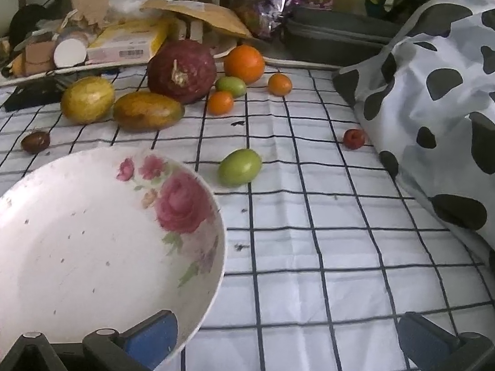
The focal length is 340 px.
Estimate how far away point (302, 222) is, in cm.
26.2
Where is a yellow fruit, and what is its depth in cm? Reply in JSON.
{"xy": [89, 98], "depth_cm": 28.6}
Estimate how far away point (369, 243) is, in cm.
25.8
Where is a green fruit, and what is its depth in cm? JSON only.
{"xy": [239, 167], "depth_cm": 26.7}
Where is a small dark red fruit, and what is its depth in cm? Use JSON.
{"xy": [354, 139], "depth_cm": 33.5}
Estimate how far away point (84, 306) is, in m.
0.185
